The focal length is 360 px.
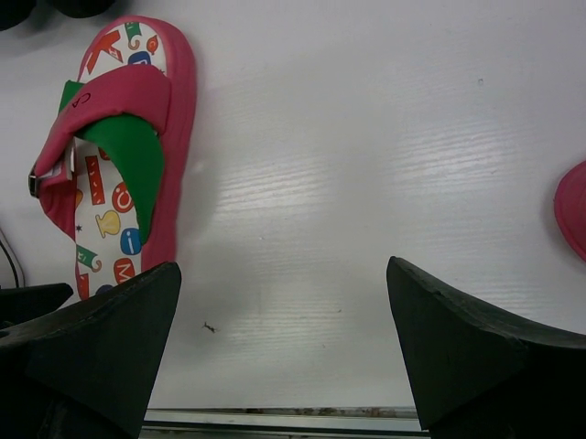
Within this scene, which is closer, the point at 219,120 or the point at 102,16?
the point at 219,120

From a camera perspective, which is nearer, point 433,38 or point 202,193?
point 433,38

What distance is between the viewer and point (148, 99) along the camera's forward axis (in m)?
0.259

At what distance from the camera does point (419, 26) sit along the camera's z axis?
274 mm

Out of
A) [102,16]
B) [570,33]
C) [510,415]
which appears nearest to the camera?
[510,415]

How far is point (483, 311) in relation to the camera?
89 mm

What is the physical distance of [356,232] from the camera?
11.22 inches

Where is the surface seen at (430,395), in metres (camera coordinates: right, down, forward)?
(0.039, 0.050, 0.103)

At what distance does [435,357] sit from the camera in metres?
0.099

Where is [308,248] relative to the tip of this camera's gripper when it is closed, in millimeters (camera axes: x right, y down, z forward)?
(16, 2, 145)

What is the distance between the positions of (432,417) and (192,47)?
1.074 feet

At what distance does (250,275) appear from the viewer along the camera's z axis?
30.5 cm

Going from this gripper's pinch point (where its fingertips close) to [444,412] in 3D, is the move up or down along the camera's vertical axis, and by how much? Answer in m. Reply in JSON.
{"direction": "down", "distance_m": 0.031}

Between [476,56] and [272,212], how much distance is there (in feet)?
0.638

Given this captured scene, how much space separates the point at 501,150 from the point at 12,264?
448 mm

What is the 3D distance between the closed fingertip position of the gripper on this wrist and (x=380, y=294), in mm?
155

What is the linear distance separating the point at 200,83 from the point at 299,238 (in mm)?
161

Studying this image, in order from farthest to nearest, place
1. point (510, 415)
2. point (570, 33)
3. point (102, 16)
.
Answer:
point (102, 16) → point (570, 33) → point (510, 415)

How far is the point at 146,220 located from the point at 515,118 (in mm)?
283

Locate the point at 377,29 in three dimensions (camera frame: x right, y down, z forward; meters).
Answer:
(0.065, -0.151, 0.281)

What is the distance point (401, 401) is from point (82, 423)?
0.253 meters

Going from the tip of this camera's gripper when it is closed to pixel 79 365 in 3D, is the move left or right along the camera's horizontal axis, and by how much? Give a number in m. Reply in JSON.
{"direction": "left", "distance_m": 0.043}

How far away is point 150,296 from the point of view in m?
0.119

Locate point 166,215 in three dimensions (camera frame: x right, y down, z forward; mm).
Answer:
(-107, -6, 299)

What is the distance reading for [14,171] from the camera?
36.2cm

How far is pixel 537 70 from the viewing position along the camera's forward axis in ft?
0.838

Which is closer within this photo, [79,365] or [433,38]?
[79,365]
